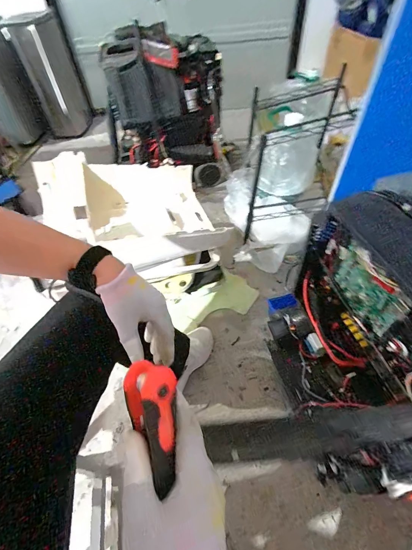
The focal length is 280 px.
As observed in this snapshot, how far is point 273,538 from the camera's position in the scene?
660 millimetres

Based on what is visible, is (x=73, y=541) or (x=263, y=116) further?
(x=263, y=116)

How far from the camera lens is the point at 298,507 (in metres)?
0.693

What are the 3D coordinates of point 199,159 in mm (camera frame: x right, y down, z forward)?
(-28, -574, 1357)

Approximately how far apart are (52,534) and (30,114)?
2.623m

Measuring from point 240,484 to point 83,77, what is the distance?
101.63 inches

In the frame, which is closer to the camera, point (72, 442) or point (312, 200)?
point (72, 442)

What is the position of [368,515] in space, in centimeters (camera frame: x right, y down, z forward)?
(37.9, 55.4, 68.5)

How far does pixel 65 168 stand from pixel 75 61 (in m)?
1.615

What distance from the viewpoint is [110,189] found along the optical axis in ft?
3.269

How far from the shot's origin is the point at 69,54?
191.1 cm

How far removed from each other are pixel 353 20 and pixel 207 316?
5.522ft

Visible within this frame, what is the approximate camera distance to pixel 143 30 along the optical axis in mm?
1040

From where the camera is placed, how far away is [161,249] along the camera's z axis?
89.9 centimetres

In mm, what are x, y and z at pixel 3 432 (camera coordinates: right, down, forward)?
(-306, 236, 430)

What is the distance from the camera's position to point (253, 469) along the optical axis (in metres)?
0.725

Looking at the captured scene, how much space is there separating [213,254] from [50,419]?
60.0 cm

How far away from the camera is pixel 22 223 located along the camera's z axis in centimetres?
34.2

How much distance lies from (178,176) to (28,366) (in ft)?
2.782

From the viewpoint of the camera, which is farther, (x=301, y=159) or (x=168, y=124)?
(x=168, y=124)

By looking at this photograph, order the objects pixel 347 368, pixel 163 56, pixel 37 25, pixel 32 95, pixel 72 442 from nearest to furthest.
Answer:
pixel 72 442
pixel 347 368
pixel 163 56
pixel 37 25
pixel 32 95

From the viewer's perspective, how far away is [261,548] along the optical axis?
2.146ft

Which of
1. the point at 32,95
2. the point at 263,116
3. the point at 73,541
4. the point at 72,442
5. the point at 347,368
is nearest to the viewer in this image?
the point at 72,442
